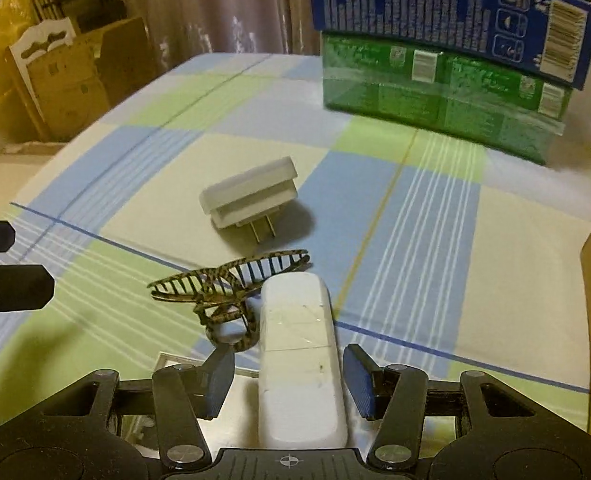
Q1. Estimate the camera's range to the white oblong case seen at (x=300, y=361). Measure in inches. No need to be exact. Tell me briefly.
A1. Somewhere near 6 inches.

Q2. Compare the depth of pixel (x=556, y=259) and pixel (x=567, y=308). Which is farther? Tell me briefly.
A2. I'd go with pixel (x=556, y=259).

Q3. Does pixel (x=270, y=211) appear closer to the camera than pixel (x=178, y=86) in this picture?
A3. Yes.

Q4. Of pixel (x=32, y=472) and the white plug-in night light seen at (x=249, y=198), is the latter farther from the camera?
A4. Yes.

Q5. camera to pixel (x=344, y=62) distance pls
Measure in inches. No need to be exact. Tell me briefly.
A5. It's about 13 inches away.

Q6. What's the range from the camera to pixel (x=323, y=48) (inches)? No need to be exact. Tell me briefly.
A6. That's 13 inches.

Q7. I want to know how far the white oblong case seen at (x=300, y=361) is from pixel (x=32, y=472). Measure in inches. No need to be exact. Tell me briefly.
A7. It comes to 5 inches.

